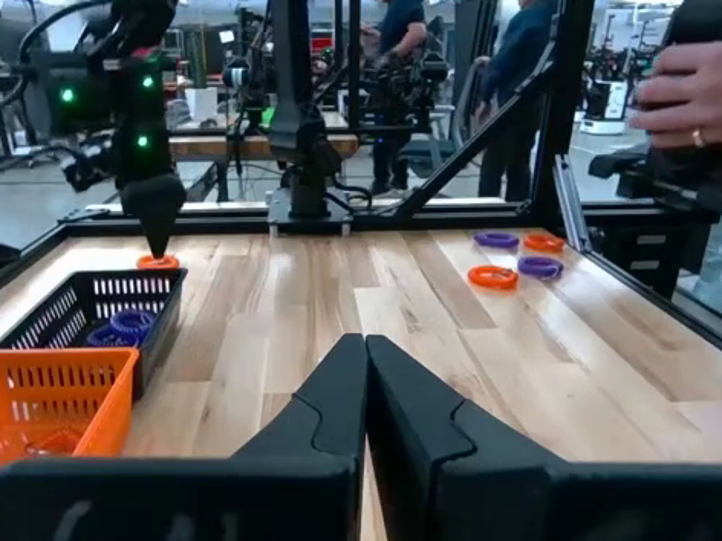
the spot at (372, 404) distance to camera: 8.7 cm
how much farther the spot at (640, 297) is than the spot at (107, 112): 11.5 cm
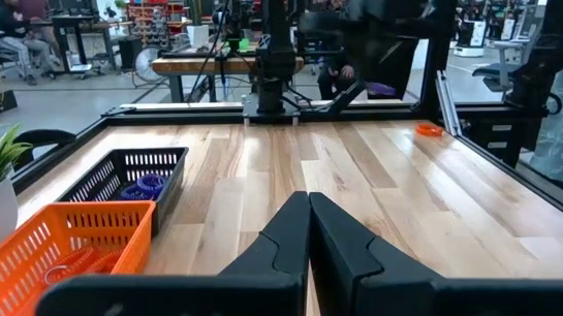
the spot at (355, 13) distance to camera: 45.8 cm
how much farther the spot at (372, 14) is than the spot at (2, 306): 17.3 cm
